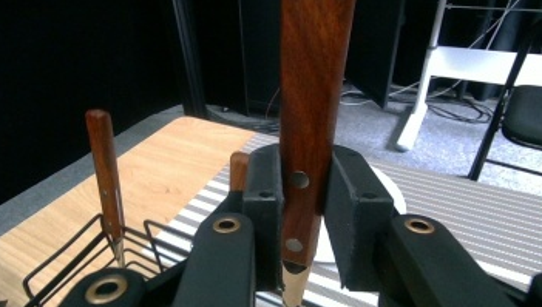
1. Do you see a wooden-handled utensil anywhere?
Yes.
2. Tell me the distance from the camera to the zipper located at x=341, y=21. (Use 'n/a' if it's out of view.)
n/a
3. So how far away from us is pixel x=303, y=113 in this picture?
8.4 centimetres.
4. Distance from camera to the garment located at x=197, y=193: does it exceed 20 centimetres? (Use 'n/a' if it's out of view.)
n/a
